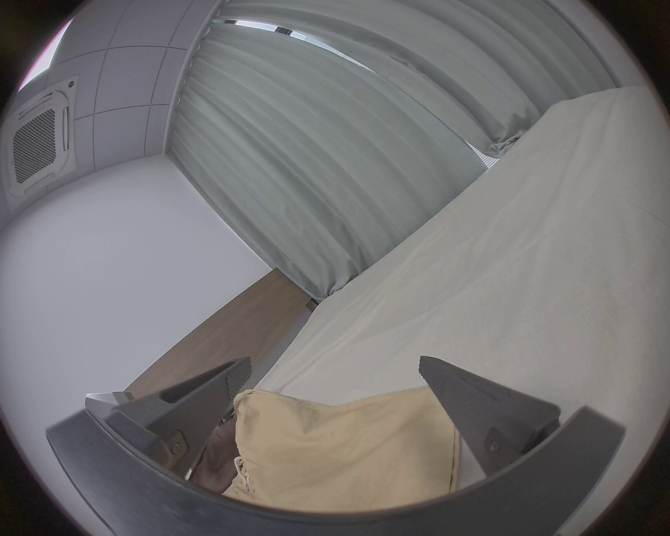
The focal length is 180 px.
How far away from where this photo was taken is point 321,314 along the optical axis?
1057mm

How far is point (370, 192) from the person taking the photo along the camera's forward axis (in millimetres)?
925

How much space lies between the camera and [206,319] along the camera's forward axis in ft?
3.19

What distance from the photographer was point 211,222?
4.605 ft

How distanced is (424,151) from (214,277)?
1.52 metres

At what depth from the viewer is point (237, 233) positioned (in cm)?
146.5

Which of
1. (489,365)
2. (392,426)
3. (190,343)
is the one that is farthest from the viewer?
(190,343)

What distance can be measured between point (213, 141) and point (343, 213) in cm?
128.2

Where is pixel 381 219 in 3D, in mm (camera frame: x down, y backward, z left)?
(-277, -983, -263)

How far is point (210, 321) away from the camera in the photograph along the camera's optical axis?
0.94m

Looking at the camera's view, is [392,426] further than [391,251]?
No

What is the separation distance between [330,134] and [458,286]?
37.90 inches

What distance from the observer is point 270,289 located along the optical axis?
4.288ft

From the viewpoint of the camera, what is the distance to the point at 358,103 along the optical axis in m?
0.70

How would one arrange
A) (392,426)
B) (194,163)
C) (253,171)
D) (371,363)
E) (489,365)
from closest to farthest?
1. (489,365)
2. (392,426)
3. (371,363)
4. (253,171)
5. (194,163)

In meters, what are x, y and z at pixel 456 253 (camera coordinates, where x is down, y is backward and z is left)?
(-0.035, -0.381, -0.293)

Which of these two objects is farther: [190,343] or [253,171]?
[253,171]

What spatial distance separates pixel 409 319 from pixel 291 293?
1.15 metres

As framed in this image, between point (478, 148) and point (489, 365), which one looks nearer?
point (489, 365)

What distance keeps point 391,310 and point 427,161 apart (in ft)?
2.47

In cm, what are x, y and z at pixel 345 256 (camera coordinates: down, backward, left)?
(-7.7, -116.1, -7.2)

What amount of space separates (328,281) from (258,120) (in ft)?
4.00

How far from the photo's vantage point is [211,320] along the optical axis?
0.95m
